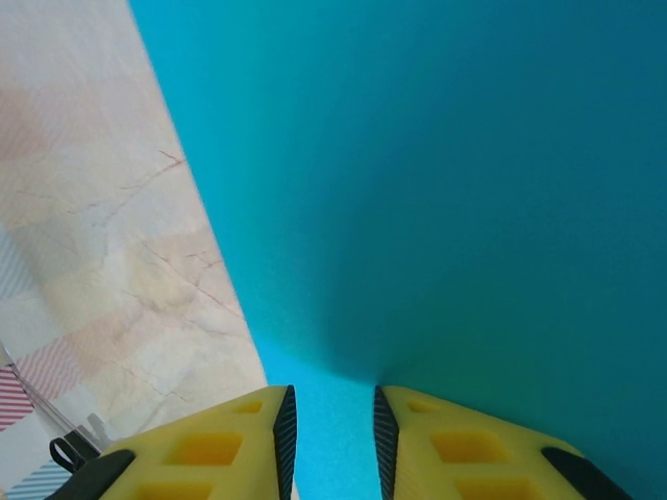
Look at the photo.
Hand cam up/down from the tool axis for the teal paper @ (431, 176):
up
L/R of the teal paper w.r.t. gripper:
right
